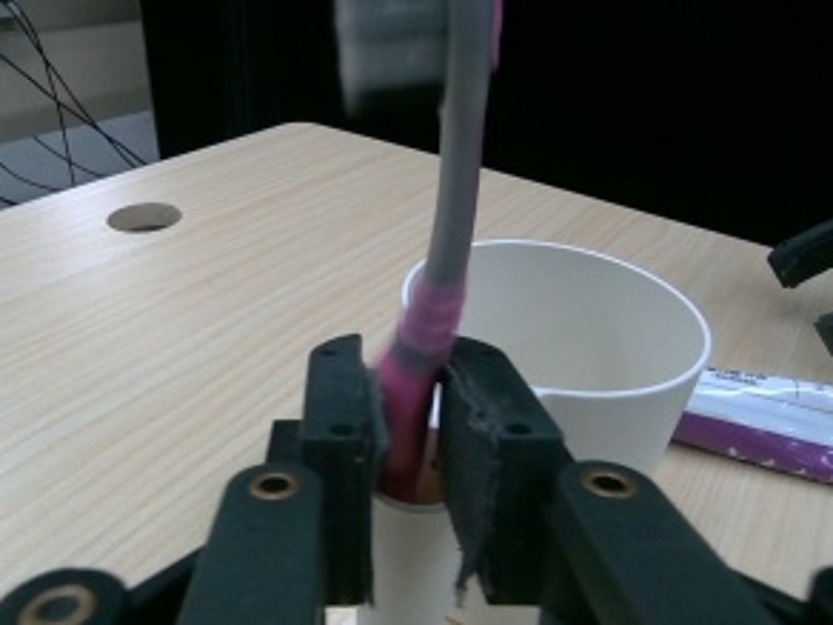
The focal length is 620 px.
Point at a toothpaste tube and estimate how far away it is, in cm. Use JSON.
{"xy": [817, 432], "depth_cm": 23.9}
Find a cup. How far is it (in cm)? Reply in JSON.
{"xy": [603, 335], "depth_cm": 18.4}
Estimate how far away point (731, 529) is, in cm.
22.5
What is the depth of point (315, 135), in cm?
59.2
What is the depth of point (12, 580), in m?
0.20
